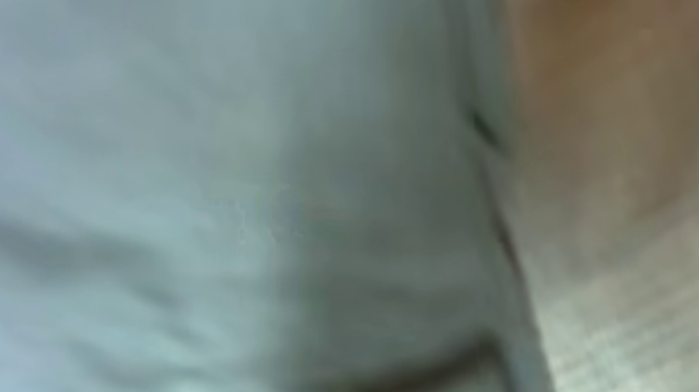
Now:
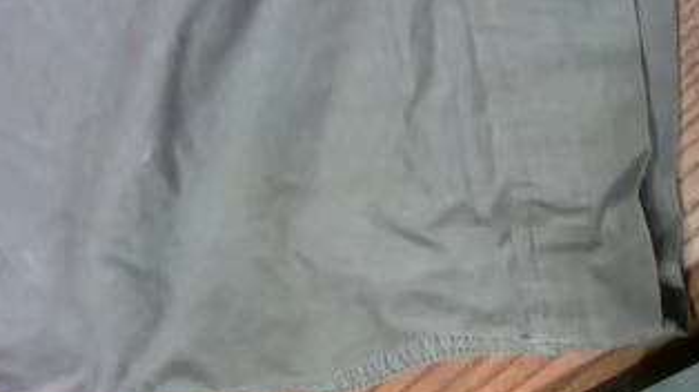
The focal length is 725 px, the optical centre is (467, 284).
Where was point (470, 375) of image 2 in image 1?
out of view
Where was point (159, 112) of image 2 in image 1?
out of view
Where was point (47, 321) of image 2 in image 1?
out of view
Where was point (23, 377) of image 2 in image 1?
out of view
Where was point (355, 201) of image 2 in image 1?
out of view
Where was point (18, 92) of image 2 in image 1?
out of view
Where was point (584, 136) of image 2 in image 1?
out of view
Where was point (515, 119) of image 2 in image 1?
out of view
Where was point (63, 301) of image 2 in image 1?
out of view
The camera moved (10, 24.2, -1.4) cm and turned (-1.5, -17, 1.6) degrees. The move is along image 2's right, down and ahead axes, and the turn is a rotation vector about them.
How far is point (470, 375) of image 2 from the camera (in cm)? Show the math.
Same point in image 1: out of view, so can't triangulate
Estimated depth ≈ 29.0 cm
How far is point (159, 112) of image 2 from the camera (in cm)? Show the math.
Same point in image 1: out of view, so can't triangulate
Estimated depth ≈ 27.6 cm
